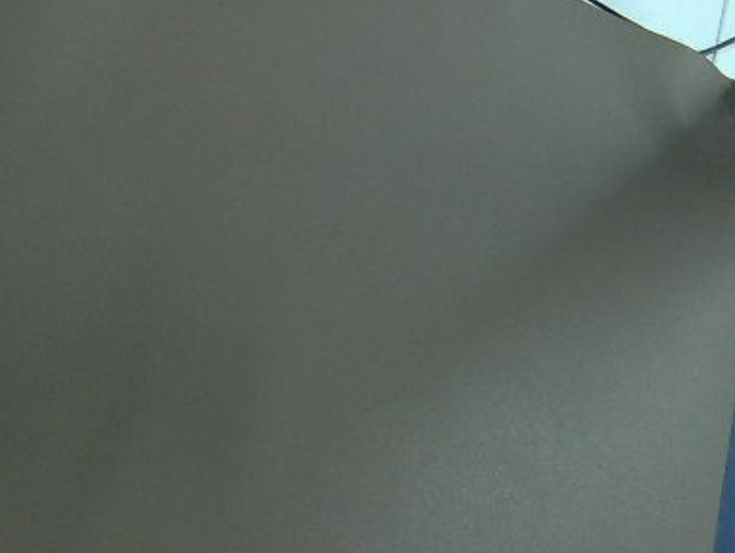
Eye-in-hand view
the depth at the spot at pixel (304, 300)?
About 34.0 cm.
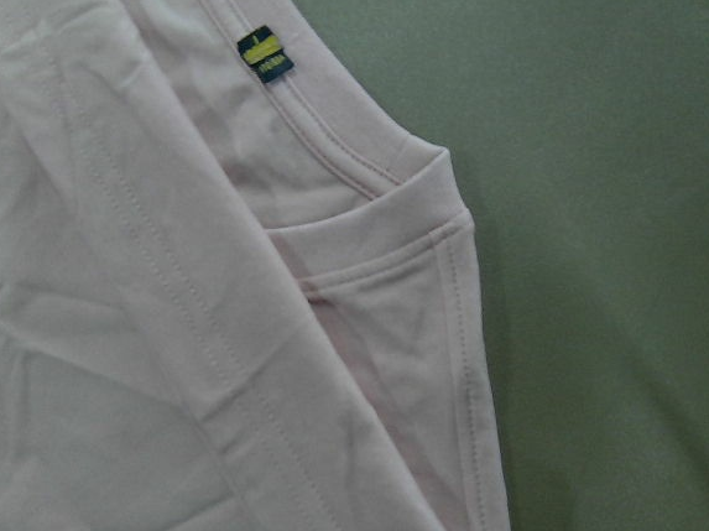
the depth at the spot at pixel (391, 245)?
About 17.2 cm.
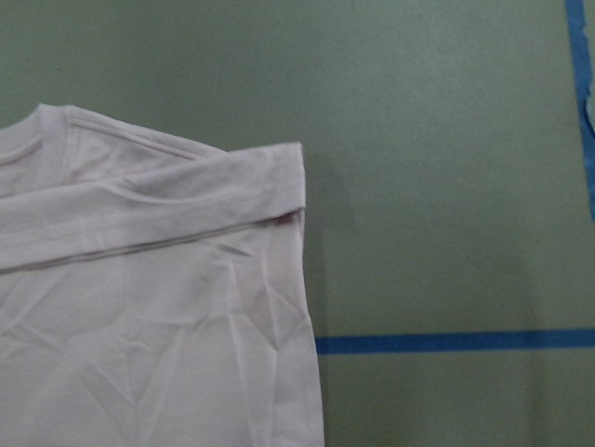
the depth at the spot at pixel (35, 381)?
About 25.7 cm.
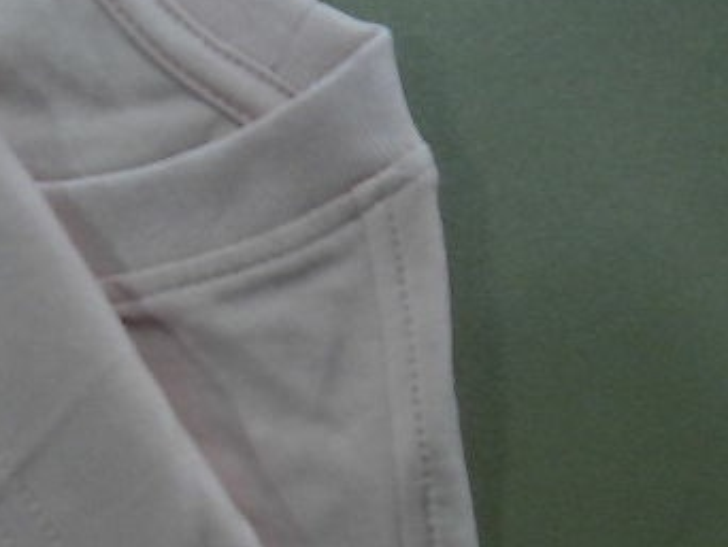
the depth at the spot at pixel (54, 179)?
About 15.6 cm.
